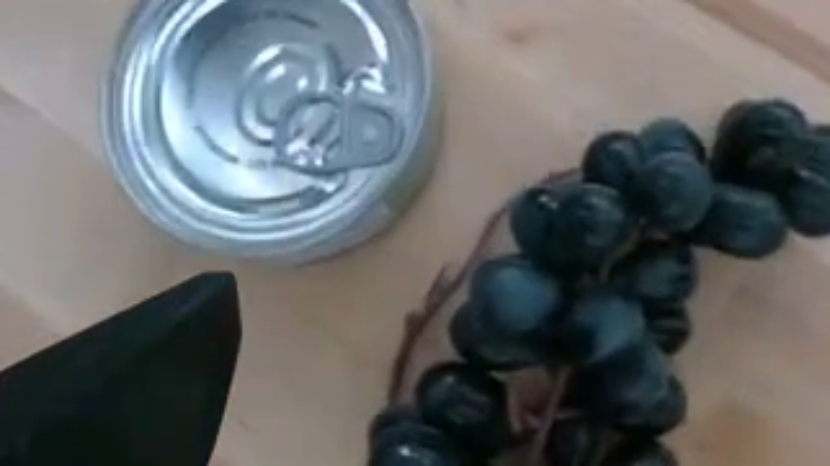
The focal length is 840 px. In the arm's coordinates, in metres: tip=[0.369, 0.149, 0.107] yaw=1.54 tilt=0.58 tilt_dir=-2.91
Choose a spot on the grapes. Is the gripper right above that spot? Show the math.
Grapes: pixel (601, 346)
Going straight down, the gripper lands at: (582, 325)
Gap right in the image ≈ 0.003 m
Gap up in the image ≈ -0.004 m
Image right, in the arm's axes = (cos(yaw), sin(yaw)) = (cos(1.54), sin(1.54)) = (0.031, 1.000)
Image up, in the arm's axes = (-sin(yaw), cos(yaw)) = (-1.000, 0.031)
Move = gap right · image right + gap up · image up = 0.003 · (0.031, 1.000) + (-0.004) · (-1.000, 0.031) = (0.004, 0.003) m
Goal = tip + move = (0.369, 0.149) + (0.004, 0.003) = (0.373, 0.152) m
Distance to move = √(0.004² + 0.003²) = 0.005 m
Lined up (within 0.02 m)? 0.005 < 0.02, so yes
